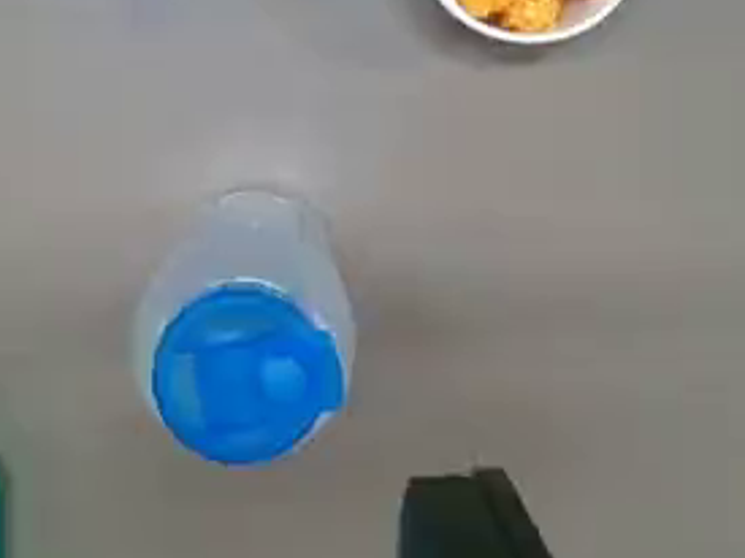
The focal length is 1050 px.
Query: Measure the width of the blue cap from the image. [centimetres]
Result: 6.3 centimeters
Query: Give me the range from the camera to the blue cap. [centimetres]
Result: 36.2 centimeters
